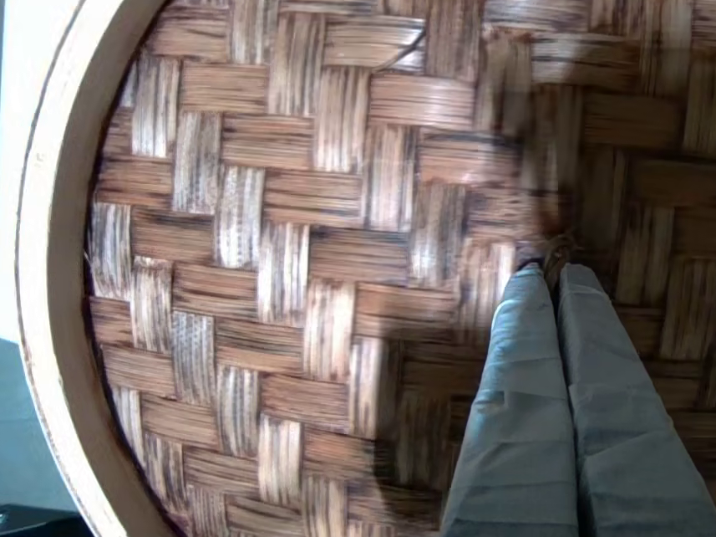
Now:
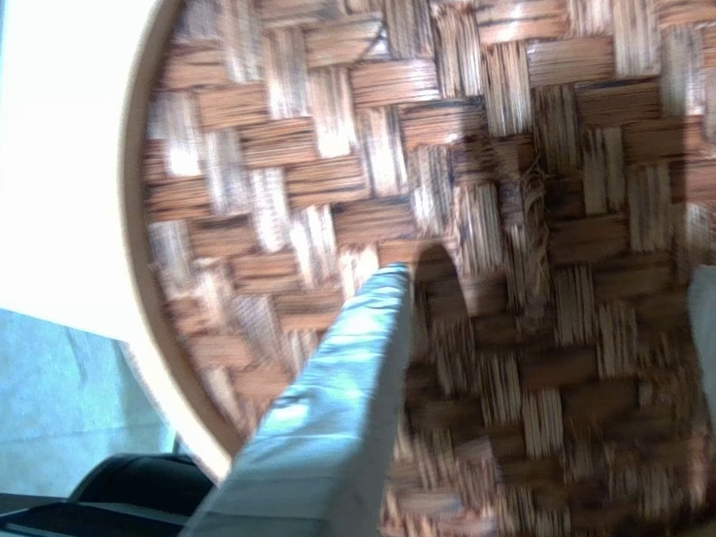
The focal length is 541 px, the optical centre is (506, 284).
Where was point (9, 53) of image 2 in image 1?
[0, 94]
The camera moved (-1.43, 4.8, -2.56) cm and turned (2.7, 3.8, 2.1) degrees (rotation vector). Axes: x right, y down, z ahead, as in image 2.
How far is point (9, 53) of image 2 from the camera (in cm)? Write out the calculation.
Match in image 1: (0, 94)
Lens distortion: small
Corrected for the turn = (0, 94) rotated by (-2.7, -3.8, -2.1) degrees = (-70, 131)
Disparity in x = -70 - 9 = -79 px
Pixels from centre = -70 - 506 = -576 px
Depth = (focal length * move right - pixels from centre * move ahead) / disparity = (541 * (-1.43) - (-576) * (-2.56)) / (-79) = (-773.63 - 1474.56) / (-79) = -2248.19 / (-79) = 28.5 cm
